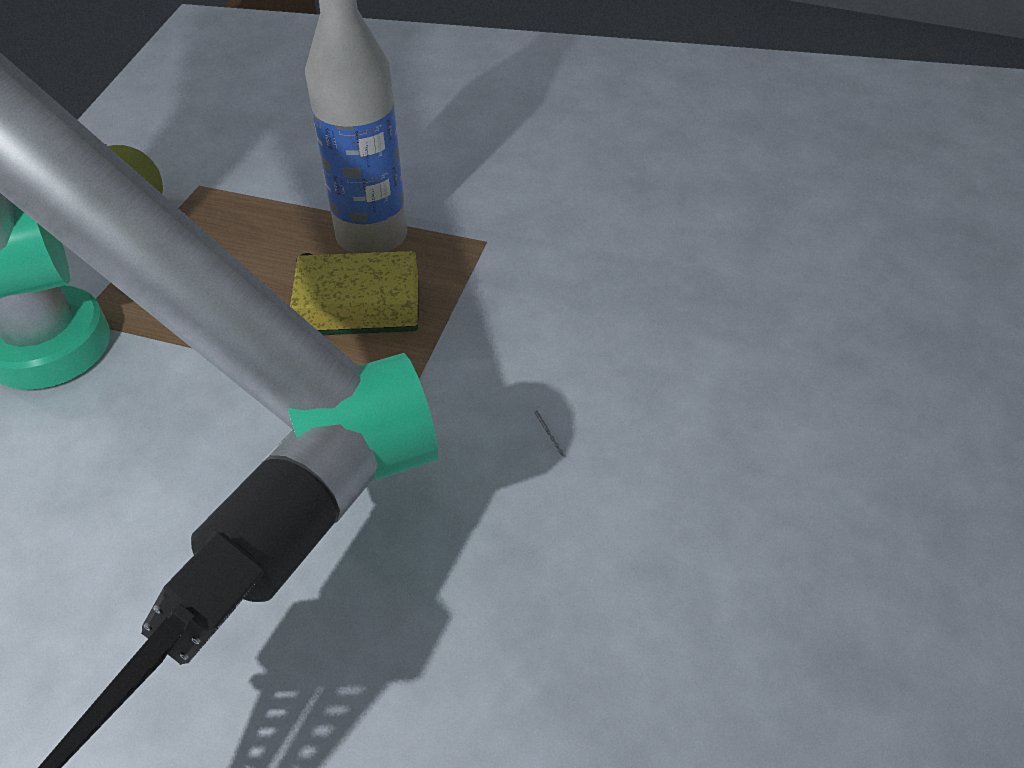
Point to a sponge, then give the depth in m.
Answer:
(357, 292), 0.790 m

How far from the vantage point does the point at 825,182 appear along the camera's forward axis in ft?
3.21

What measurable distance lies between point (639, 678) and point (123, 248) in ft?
1.43

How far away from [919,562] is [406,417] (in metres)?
0.41

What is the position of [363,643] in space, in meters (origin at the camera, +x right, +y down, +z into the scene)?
(-0.105, 0.184, 0.606)

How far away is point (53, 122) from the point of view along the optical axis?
1.621 ft

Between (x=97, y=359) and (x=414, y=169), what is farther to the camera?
(x=414, y=169)

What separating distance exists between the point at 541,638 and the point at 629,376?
26.6 cm

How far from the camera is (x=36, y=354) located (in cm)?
74.1

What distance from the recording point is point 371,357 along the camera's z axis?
789mm

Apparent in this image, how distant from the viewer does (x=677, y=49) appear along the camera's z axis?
1181mm

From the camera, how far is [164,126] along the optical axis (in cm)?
104.6

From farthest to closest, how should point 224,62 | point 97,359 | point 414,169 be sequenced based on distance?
point 224,62
point 414,169
point 97,359

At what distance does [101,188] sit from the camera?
1.648 feet

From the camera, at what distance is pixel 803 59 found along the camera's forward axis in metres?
1.17

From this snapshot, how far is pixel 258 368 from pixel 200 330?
0.04m

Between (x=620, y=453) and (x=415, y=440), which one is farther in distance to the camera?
(x=620, y=453)

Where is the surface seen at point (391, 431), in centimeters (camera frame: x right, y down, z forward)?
(-8.1, 3.2, 57.6)
